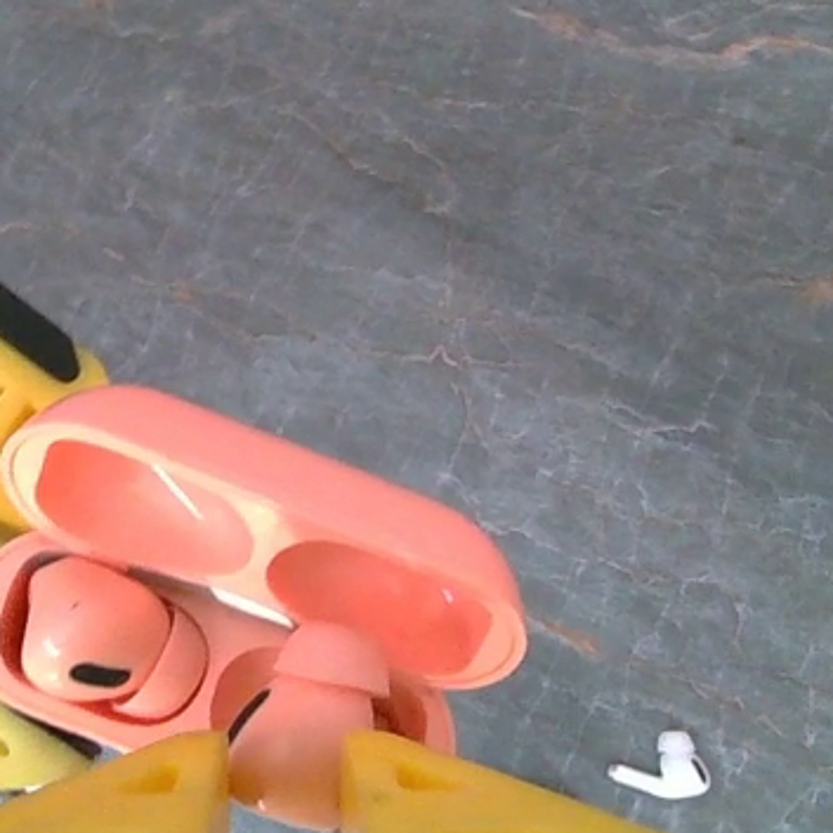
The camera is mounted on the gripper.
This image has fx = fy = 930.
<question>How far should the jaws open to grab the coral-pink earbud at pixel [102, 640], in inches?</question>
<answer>0.6 inches</answer>
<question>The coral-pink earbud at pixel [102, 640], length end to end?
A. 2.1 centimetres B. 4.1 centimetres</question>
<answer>A.</answer>
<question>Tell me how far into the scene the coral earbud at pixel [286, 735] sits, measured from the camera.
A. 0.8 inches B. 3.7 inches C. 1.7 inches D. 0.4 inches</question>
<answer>B.</answer>
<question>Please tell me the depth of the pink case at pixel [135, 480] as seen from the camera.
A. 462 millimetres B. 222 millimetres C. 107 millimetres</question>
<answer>C.</answer>
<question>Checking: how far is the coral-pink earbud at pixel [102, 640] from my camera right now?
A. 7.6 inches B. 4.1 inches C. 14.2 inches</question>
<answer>B.</answer>
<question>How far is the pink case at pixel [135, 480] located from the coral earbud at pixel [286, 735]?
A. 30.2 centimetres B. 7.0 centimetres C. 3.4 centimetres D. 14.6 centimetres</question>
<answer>C.</answer>
